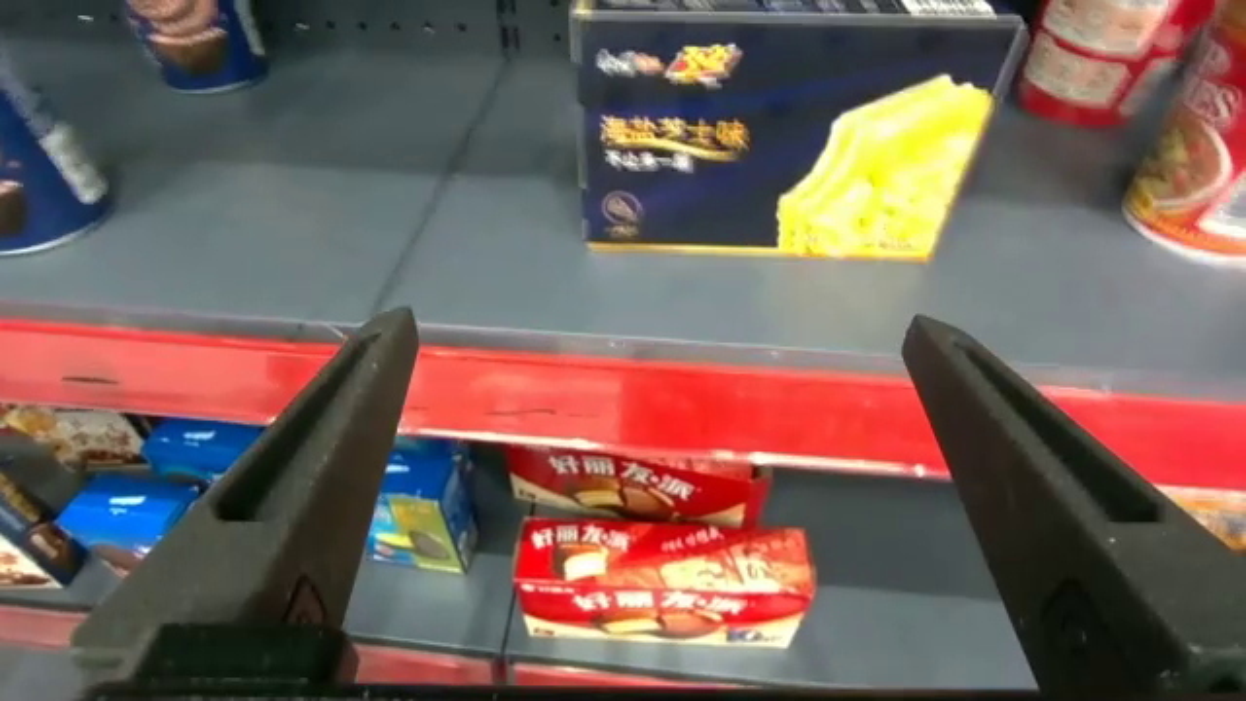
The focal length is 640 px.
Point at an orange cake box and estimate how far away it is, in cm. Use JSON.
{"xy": [647, 583], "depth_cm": 48.4}
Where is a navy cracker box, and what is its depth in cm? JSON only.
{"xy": [789, 115], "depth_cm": 24.0}
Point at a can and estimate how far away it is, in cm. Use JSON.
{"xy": [201, 39], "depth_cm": 39.3}
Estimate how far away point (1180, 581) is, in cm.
6.8
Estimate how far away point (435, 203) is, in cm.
32.2
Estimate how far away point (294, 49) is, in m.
0.458
